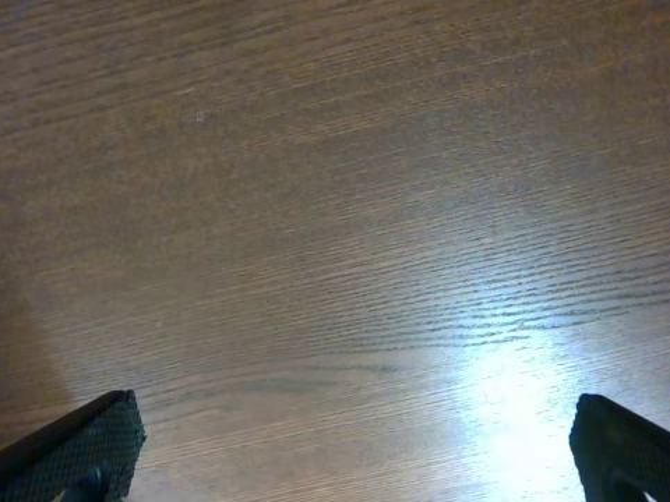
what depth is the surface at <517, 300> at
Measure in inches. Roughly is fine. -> roughly 10 in
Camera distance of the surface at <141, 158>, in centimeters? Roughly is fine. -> roughly 22 cm
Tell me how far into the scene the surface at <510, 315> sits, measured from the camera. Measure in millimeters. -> roughly 245 mm
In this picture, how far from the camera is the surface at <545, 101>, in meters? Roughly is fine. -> roughly 0.21 m
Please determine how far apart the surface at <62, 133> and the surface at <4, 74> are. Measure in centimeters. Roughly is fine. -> roughly 3 cm
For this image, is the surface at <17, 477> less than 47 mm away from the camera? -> no
